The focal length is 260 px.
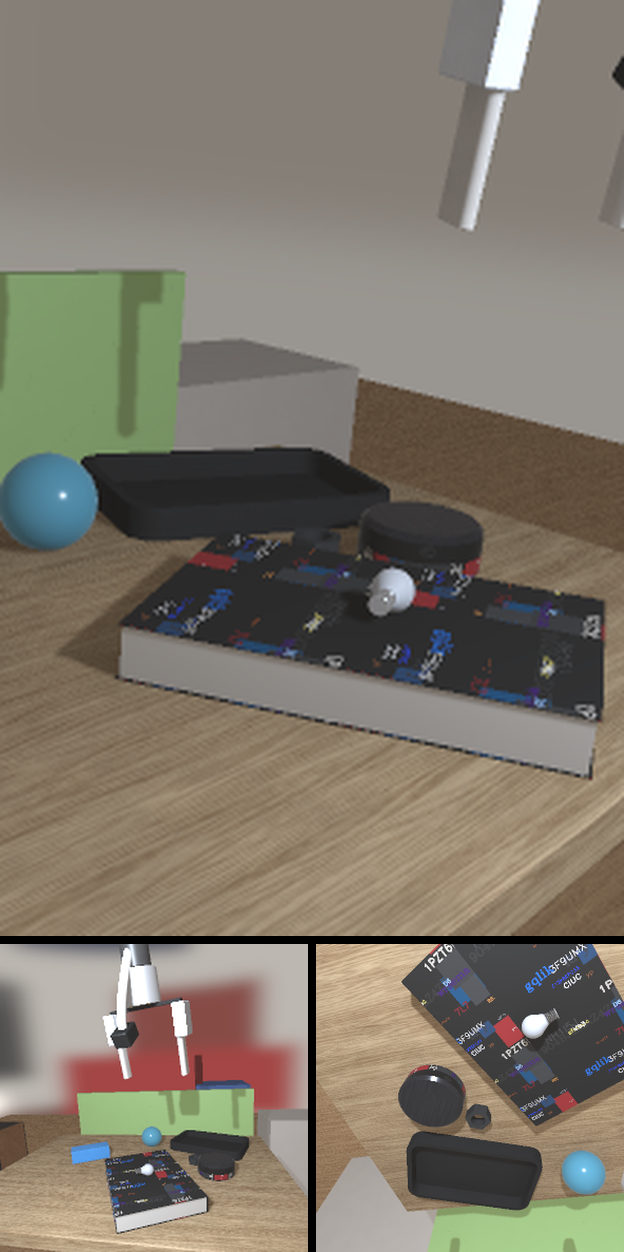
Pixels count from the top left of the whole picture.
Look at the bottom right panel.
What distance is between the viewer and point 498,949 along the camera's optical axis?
0.760ft

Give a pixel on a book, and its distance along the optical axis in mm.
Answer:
(522, 979), 243 mm

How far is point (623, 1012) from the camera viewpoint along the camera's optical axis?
0.809ft

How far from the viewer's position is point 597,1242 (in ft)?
1.803

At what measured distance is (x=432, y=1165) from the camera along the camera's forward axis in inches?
18.52

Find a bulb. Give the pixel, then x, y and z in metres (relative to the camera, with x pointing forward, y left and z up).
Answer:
(537, 1023), at (0.246, -0.068, 0.074)

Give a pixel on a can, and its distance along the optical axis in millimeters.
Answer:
[432, 1096], 339 millimeters

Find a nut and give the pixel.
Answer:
(475, 1120)

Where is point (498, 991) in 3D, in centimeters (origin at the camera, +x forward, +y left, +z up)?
(25.4, -3.0, 10.8)

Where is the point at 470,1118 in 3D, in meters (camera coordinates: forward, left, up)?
(0.376, -0.004, -0.027)

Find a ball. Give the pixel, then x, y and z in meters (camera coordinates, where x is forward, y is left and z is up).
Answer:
[583,1172], at (0.363, -0.163, -0.103)

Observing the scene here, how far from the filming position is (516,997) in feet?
0.834

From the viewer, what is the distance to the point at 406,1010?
0.312 meters

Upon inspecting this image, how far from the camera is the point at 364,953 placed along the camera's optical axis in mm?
281

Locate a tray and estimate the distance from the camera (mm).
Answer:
[472, 1171], 466 mm

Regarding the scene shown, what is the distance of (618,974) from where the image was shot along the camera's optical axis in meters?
0.254
